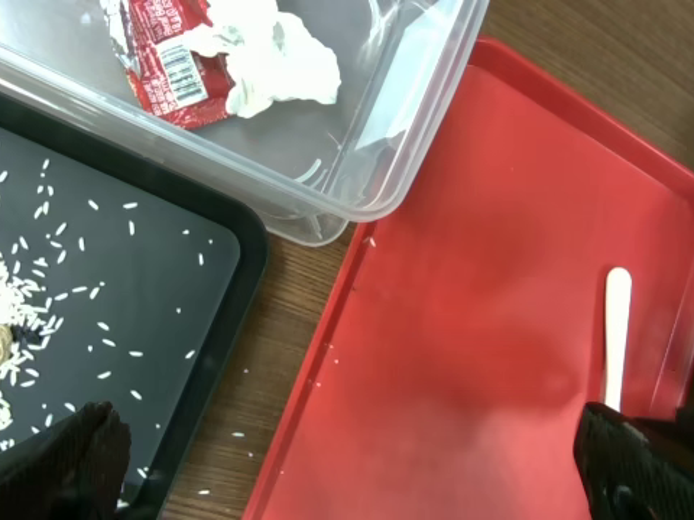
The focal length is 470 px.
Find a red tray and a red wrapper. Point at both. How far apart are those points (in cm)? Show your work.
Red tray: pixel (448, 380), depth ≈ 31.1 cm
Red wrapper: pixel (182, 84), depth ≈ 24.4 cm
Gap across the image ≈ 22.9 cm
Depth gap = 31.1 - 24.4 = 6.7 cm
Distance = √(gap across the image² + depth gap²) = √(22.9² + 6.7²) = 23.9 cm
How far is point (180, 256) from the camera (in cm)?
25.6
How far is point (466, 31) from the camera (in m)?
0.200
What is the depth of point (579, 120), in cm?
34.2
